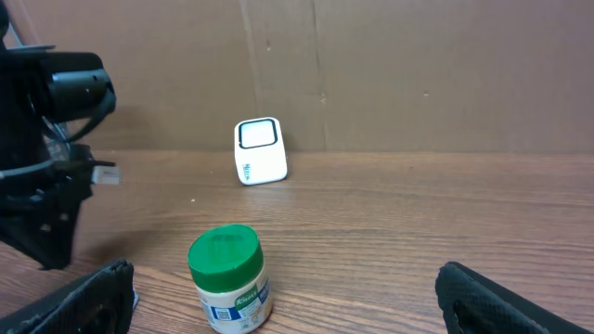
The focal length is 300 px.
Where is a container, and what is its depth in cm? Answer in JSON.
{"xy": [225, 255], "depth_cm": 26.2}
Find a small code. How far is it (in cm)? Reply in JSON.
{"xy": [224, 315], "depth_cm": 25.9}
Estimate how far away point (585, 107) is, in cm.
47.7
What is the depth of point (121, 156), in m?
0.800
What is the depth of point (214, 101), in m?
0.695
